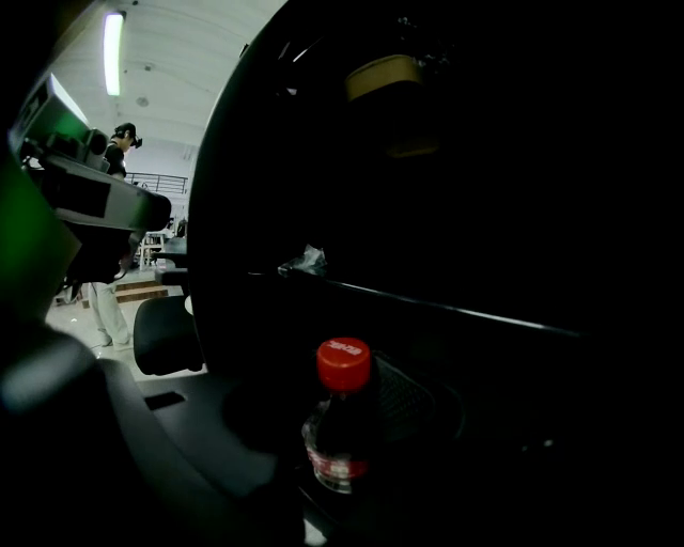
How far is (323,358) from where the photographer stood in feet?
0.27

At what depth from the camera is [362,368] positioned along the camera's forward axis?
8.0 cm

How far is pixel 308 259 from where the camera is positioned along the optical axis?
0.18 metres

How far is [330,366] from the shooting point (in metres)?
0.08

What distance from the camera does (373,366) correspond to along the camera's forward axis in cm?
9.0

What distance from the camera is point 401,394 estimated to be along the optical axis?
0.213ft

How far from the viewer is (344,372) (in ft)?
0.25

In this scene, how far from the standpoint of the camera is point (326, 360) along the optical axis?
0.08 m
